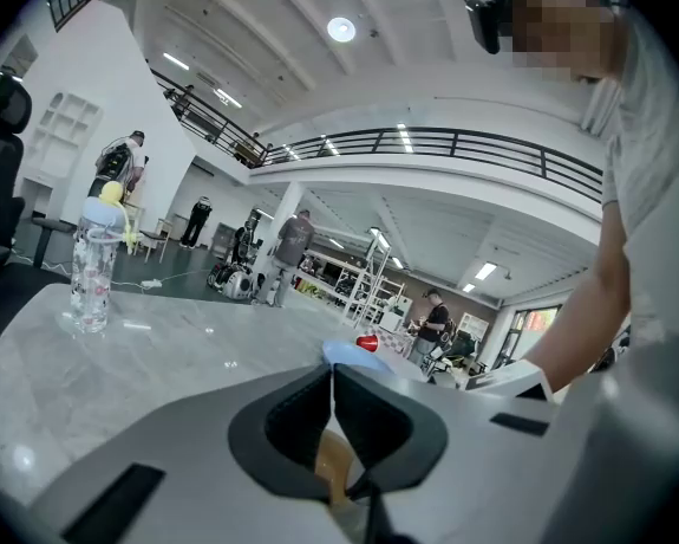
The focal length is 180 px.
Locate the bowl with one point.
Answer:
(333,467)

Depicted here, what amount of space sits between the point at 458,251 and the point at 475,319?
88.57 inches

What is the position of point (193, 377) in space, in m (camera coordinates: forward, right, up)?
(0.217, -0.244, -0.177)

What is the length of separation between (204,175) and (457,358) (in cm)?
834.5

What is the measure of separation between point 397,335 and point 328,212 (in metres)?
3.716

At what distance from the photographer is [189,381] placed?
207 millimetres

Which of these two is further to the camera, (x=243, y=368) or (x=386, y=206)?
(x=386, y=206)

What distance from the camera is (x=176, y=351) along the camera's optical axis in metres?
0.244

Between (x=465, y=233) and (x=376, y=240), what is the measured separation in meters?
1.935

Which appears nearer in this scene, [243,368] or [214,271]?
[243,368]

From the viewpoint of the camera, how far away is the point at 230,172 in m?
4.047

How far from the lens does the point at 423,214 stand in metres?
3.037

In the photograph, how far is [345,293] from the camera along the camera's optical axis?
2.581 meters

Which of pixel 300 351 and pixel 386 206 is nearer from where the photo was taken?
pixel 300 351

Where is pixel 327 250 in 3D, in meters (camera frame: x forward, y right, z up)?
(6.249, -0.415, 0.776)

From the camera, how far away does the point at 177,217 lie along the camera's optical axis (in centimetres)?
389.5

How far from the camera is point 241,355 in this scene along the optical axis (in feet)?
1.133

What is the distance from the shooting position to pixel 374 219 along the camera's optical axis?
14.210ft
